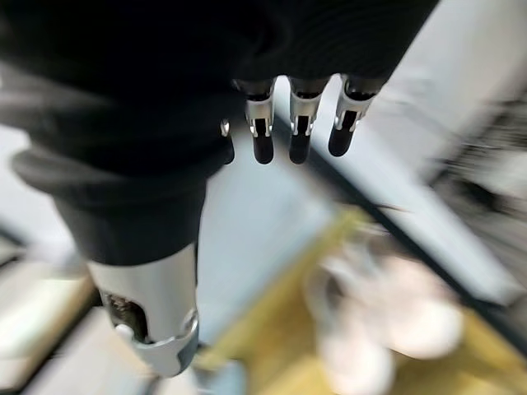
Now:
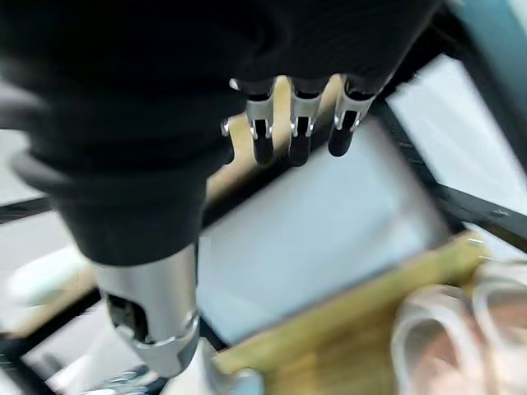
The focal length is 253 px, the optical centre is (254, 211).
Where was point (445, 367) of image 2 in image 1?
[350, 305]
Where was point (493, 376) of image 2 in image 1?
[377, 302]
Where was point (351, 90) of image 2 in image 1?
on the gripper
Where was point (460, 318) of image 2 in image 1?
[354, 266]
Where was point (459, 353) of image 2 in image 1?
[356, 292]
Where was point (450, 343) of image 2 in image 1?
[350, 287]
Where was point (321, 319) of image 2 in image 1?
[272, 297]
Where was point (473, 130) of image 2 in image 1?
hidden
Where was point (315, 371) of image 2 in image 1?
[277, 340]
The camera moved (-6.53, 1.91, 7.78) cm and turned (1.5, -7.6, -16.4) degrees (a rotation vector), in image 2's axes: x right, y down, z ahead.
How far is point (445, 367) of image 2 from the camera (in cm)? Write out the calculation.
In image 1: (350, 305)
Lens distortion: small
Corrected for the turn = (350, 305) rotated by (-1.5, 7.6, 16.4) degrees = (357, 348)
Disparity in x = 357 - 445 = -88 px
Pixels from centre = 357 - 254 = 103 px
Depth = (focal length · move right - pixels from centre · move ahead) / disparity = (253 · (-6.53) - 103 · 7.78) / (-88) = (-1652.09 - 801.34) / (-88) = -2453.43 / (-88) = 27.9 cm
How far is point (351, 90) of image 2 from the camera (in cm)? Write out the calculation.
In image 1: it moves with the camera, so can't triangulate
Depth by eye ≈ 10.8 cm
